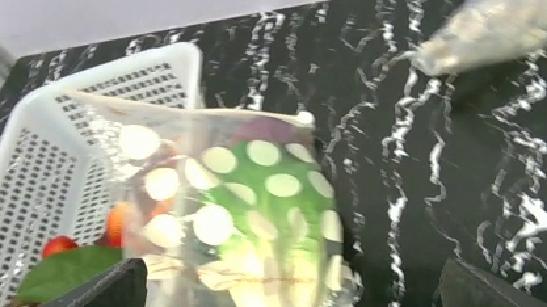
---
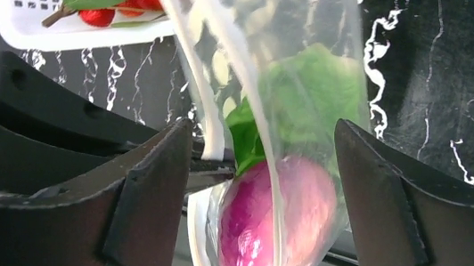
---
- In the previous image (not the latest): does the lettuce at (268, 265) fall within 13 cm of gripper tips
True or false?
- False.
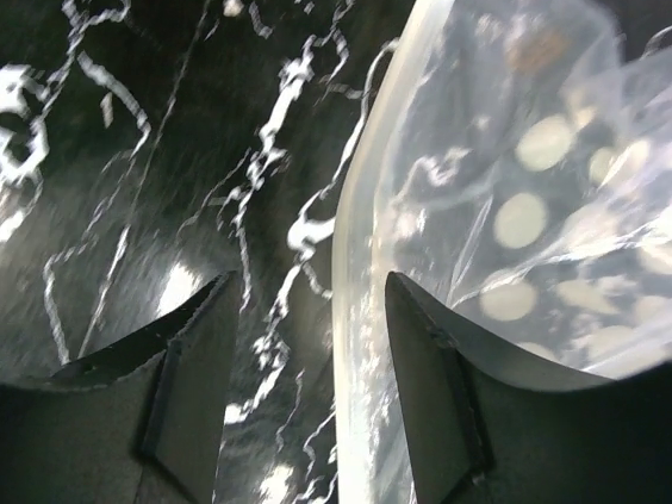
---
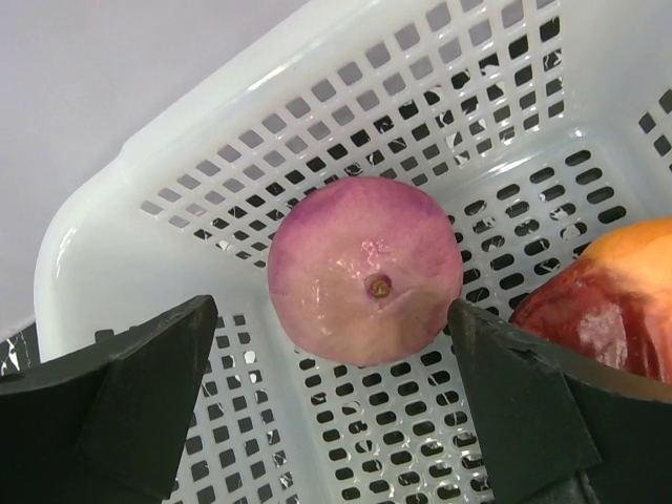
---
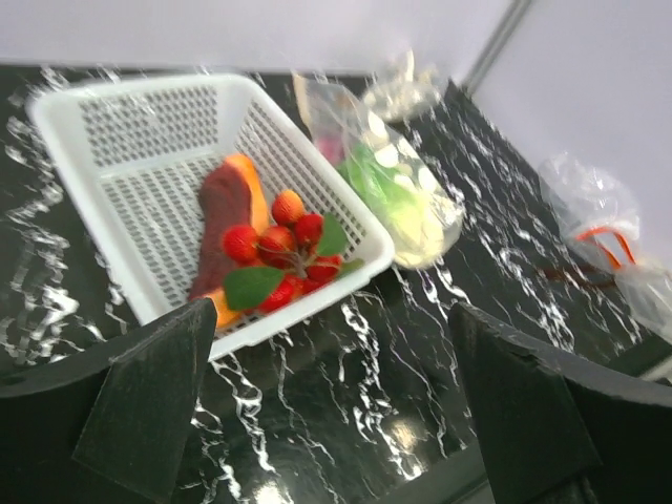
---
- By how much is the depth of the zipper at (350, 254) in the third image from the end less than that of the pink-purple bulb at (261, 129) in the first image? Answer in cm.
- 25.0 cm.
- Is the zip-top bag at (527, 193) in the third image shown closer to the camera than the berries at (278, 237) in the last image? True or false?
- True.
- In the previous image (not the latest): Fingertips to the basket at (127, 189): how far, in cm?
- 9.0 cm.
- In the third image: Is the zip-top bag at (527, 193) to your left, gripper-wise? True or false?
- False.
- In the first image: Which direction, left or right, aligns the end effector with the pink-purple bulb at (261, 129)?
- Left.
